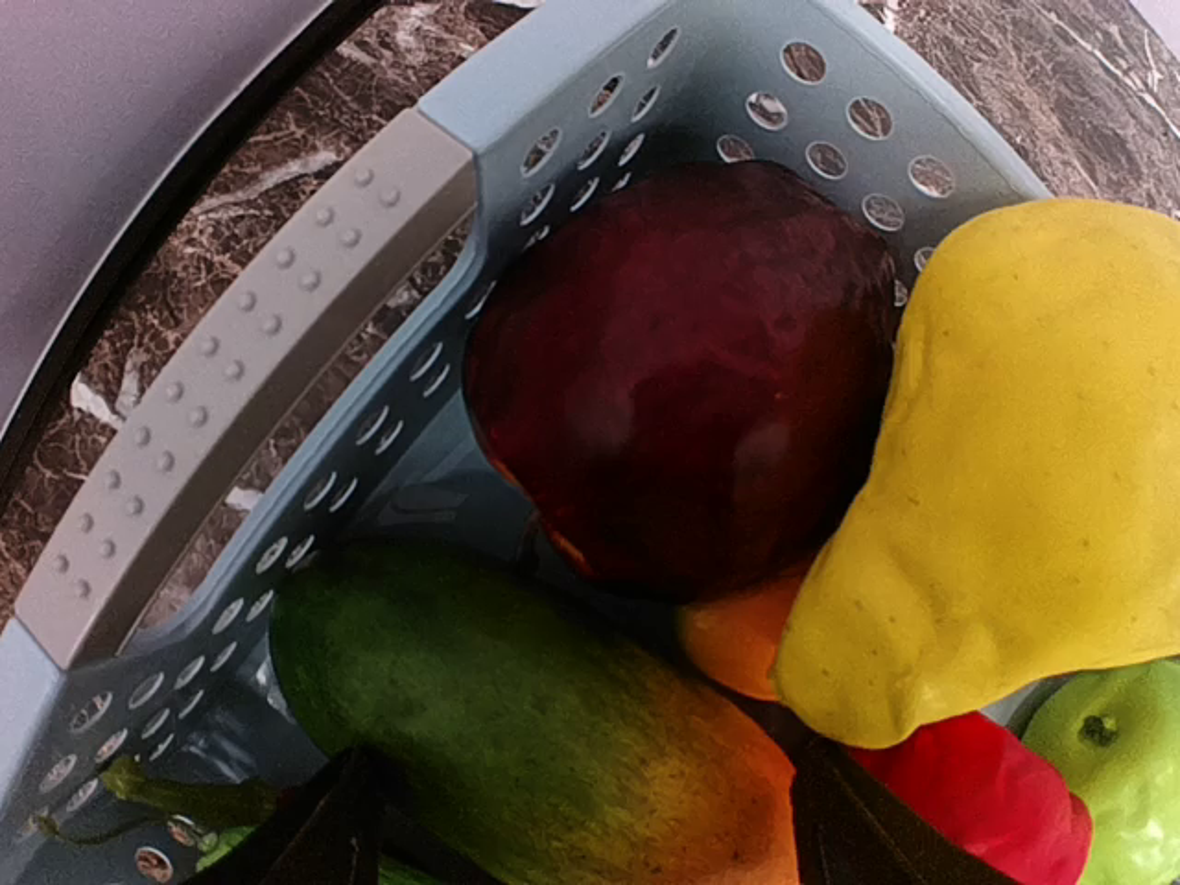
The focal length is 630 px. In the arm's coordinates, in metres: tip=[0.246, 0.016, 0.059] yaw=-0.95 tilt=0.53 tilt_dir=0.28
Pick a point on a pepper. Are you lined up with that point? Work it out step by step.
Pepper: pixel (1002, 557)
Going straight down, the gripper lands at: (589, 780)
Offset right in the image ~ 0.045 m
Offset up in the image ~ 0.037 m
Image right, in the arm's axes = (cos(yaw), sin(yaw)) = (cos(-0.95), sin(-0.95)) = (0.582, -0.813)
Image up, in the arm's axes = (-sin(yaw), cos(yaw)) = (0.813, 0.582)
Move = offset right * image right + offset up * image up = 0.045 * (0.582, -0.813) + 0.037 * (0.813, 0.582) = (0.056, -0.015) m
Target = tip + move = (0.246, 0.016) + (0.056, -0.015) = (0.302, 0.001) m
Length of the move = sqrt(0.056**2 + (-0.015)**2) = 0.058 m
Lined up (within 0.02 m)? 0.058 >= 0.02, so no
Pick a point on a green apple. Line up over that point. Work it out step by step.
Green apple: pixel (1092, 723)
Going straight down, the gripper lands at: (589, 780)
Offset right in the image ~ 0.159 m
Offset up in the image ~ -0.029 m (as if seen from straight overhead; perspective puts the point's pixel above the landing spot)
Image right, in the arm's axes = (cos(yaw), sin(yaw)) = (cos(-0.95), sin(-0.95)) = (0.582, -0.813)
Image up, in the arm's axes = (-sin(yaw), cos(yaw)) = (0.813, 0.582)
Move = offset right * image right + offset up * image up = 0.159 * (0.582, -0.813) + (-0.029) * (0.813, 0.582) = (0.069, -0.146) m
Target = tip + move = (0.246, 0.016) + (0.069, -0.146) = (0.315, -0.130) m
Length of the move = sqrt(0.069**2 + (-0.146)**2) = 0.161 m
Lined up to begin with (within 0.02 m)? 0.161 >= 0.02, so no
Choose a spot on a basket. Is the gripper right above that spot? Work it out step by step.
Basket: pixel (600, 91)
Going straight down, the gripper lands at: (589, 780)
Offset right in the image ~ -0.001 m
Offset up in the image ~ 0.102 m
Image right, in the arm's axes = (cos(yaw), sin(yaw)) = (cos(-0.95), sin(-0.95)) = (0.582, -0.813)
Image up, in the arm's axes = (-sin(yaw), cos(yaw)) = (0.813, 0.582)
Move = offset right * image right + offset up * image up = -0.001 * (0.582, -0.813) + 0.102 * (0.813, 0.582) = (0.082, 0.060) m
Target = tip + move = (0.246, 0.016) + (0.082, 0.060) = (0.328, 0.076) m
Length of the move = sqrt(0.082**2 + 0.060**2) = 0.102 m
Lined up (within 0.02 m)? 0.102 >= 0.02, so no
